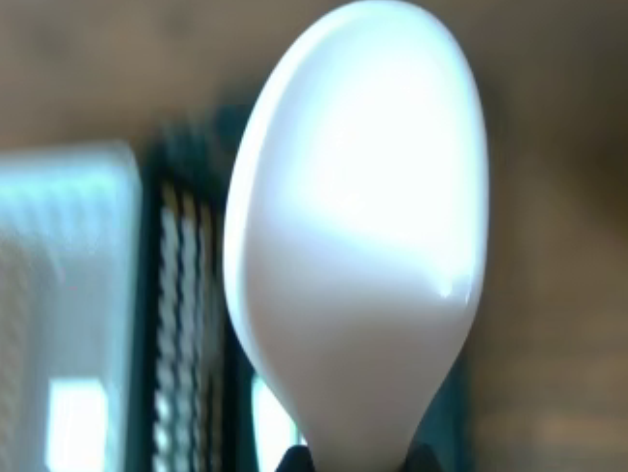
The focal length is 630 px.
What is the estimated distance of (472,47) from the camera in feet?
1.123

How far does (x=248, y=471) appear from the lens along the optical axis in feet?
1.017

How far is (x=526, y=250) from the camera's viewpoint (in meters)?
0.306

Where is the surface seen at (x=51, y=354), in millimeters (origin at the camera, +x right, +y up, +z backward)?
(-148, -68, -361)

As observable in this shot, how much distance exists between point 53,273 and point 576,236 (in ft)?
0.956

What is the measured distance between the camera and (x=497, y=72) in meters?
0.335

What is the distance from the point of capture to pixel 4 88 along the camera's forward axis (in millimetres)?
422

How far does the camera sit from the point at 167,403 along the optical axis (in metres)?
0.270

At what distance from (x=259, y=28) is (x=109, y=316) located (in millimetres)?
189

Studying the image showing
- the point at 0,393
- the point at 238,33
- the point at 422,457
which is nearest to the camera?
the point at 422,457

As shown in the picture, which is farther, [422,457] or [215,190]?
[215,190]

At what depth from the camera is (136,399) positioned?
0.252 m

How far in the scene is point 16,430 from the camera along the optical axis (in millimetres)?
355

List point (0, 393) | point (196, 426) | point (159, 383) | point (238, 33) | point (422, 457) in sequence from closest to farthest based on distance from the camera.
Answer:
point (422, 457), point (159, 383), point (196, 426), point (0, 393), point (238, 33)

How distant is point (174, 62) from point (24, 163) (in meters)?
0.113

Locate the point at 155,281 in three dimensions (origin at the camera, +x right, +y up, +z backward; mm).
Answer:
(-67, -20, -271)

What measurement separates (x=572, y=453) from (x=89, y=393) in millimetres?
252

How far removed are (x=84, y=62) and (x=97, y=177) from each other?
160 millimetres

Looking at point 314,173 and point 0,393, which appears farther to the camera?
point 0,393

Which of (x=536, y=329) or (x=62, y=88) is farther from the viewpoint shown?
(x=62, y=88)

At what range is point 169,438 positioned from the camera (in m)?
0.268

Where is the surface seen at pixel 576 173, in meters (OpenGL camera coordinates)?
(0.133, 0.032, -0.309)

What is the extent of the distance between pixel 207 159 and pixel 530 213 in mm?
160
